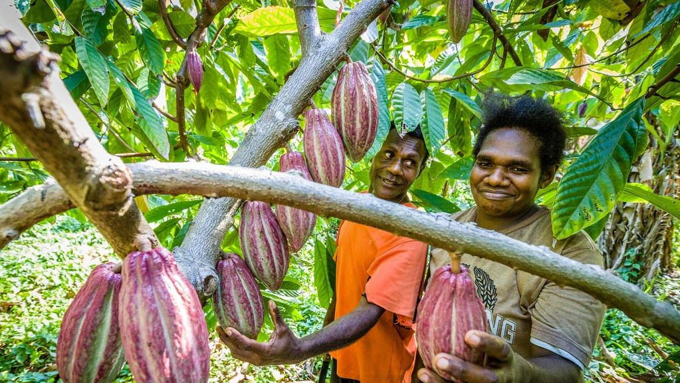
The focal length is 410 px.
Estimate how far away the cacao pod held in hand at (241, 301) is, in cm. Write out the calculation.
Edges: (231, 253), (224, 328)
True size ~ 16.3 cm
Size in pixels = sqrt((231 - 224)**2 + (328 - 253)**2) = 75 px
Depth = focal length * true size / size in pixels = 410 * 16.3 / 75 = 89.1 cm
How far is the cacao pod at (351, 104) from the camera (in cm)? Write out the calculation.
Edges: (348, 57), (357, 162)
True size ~ 24.5 cm
Size in pixels = sqrt((357 - 348)**2 + (162 - 57)**2) = 105 px
Depth = focal length * true size / size in pixels = 410 * 24.5 / 105 = 95.7 cm
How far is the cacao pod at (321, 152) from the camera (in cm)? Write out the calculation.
Edges: (316, 107), (330, 186)
True size ~ 18.2 cm
Size in pixels = sqrt((330 - 316)**2 + (186 - 107)**2) = 80 px
Depth = focal length * true size / size in pixels = 410 * 18.2 / 80 = 93.3 cm
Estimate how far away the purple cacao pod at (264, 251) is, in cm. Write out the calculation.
Edges: (251, 201), (276, 289)
True size ~ 20.3 cm
Size in pixels = sqrt((276 - 251)**2 + (289 - 201)**2) = 91 px
Depth = focal length * true size / size in pixels = 410 * 20.3 / 91 = 91.5 cm
